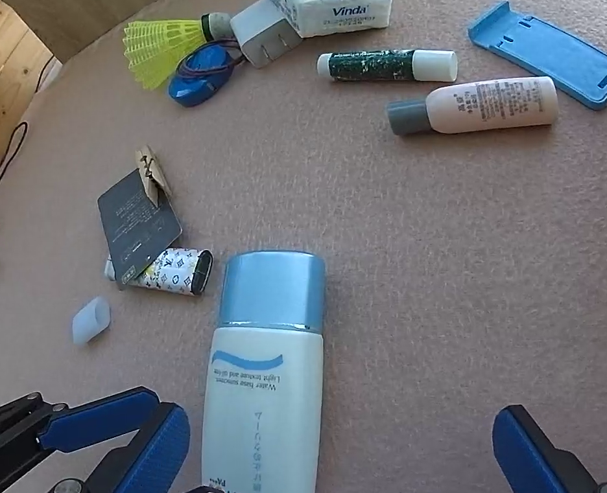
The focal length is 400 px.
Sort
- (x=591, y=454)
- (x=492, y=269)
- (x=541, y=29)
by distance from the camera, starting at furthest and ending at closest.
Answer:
(x=541, y=29) > (x=492, y=269) > (x=591, y=454)

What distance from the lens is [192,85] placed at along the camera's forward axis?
9.82 inches

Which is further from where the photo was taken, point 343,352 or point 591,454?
point 343,352

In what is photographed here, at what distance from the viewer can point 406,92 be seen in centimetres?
18.1

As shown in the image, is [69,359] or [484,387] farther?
[69,359]

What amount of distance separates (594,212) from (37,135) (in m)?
0.597

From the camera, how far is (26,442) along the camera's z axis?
0.127 meters

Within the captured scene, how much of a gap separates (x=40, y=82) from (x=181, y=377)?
68.7 centimetres

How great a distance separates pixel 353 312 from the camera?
0.153 meters

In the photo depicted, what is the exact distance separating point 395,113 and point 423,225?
0.166 feet

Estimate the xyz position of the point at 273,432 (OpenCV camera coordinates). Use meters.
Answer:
(-0.011, 0.062, 0.124)

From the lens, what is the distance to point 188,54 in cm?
27.2

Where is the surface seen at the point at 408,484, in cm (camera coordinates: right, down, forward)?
(3.6, 8.3, 11.9)

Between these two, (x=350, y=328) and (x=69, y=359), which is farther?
(x=69, y=359)

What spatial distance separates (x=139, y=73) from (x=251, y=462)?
27.4 cm

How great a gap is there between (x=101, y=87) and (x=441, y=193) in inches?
15.39

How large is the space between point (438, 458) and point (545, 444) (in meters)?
0.051

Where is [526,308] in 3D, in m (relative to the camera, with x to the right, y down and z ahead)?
(0.078, 0.020, 0.123)

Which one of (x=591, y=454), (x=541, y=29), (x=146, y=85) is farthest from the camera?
(x=146, y=85)

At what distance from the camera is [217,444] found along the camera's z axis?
0.129 metres

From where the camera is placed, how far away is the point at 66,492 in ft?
0.210

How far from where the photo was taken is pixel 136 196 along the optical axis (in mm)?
245

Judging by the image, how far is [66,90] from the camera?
0.455 m
